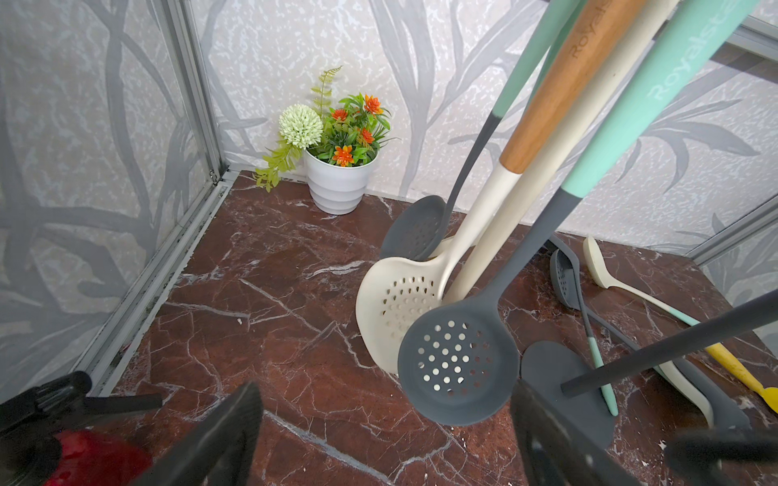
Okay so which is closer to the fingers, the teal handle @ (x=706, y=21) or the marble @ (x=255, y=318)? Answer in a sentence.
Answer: In the comparison of the teal handle @ (x=706, y=21) and the marble @ (x=255, y=318), the gripper's nearest is the teal handle.
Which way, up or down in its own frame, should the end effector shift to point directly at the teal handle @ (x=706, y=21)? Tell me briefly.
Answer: You'd move up.
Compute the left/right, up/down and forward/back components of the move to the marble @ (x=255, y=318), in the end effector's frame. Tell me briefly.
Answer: You'd move 178 mm left, 164 mm down and 222 mm forward.
